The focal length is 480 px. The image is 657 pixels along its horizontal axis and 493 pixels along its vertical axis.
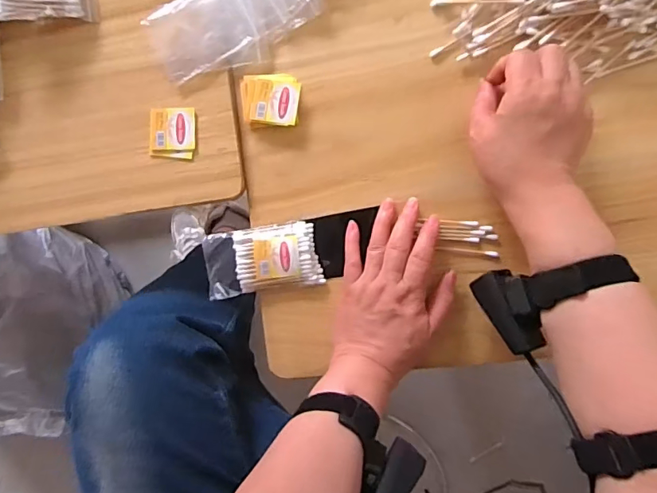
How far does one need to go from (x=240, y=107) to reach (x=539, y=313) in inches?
12.46

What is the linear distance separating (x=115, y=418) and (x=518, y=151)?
383 millimetres

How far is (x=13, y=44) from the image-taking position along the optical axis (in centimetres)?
45.8

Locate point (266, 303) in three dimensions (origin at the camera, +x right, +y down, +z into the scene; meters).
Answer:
(-0.062, 0.056, 0.477)

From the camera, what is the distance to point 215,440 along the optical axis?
0.408 metres

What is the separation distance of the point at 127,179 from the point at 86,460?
0.846 feet

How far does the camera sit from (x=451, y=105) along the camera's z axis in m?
0.452

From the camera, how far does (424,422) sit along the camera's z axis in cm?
104.3

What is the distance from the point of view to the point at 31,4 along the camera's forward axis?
434 millimetres

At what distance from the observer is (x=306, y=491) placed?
11.75 inches

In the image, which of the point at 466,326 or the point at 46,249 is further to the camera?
the point at 46,249

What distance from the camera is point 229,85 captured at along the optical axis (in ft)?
1.504

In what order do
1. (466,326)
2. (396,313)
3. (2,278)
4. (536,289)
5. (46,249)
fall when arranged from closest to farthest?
1. (536,289)
2. (396,313)
3. (466,326)
4. (2,278)
5. (46,249)

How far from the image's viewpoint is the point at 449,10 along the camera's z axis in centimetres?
44.9

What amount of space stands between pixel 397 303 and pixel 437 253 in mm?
70

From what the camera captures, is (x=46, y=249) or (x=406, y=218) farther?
(x=46, y=249)

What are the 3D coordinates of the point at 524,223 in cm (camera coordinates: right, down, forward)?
(15.1, -1.8, 39.3)

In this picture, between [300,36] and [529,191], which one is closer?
[529,191]

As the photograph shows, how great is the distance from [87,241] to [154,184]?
0.606 meters

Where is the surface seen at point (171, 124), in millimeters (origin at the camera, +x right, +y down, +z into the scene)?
(-152, -118, 456)

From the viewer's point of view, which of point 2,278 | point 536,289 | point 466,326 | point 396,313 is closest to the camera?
point 536,289

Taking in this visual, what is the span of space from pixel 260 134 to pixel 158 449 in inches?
11.59

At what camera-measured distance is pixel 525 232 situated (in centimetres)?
39.3
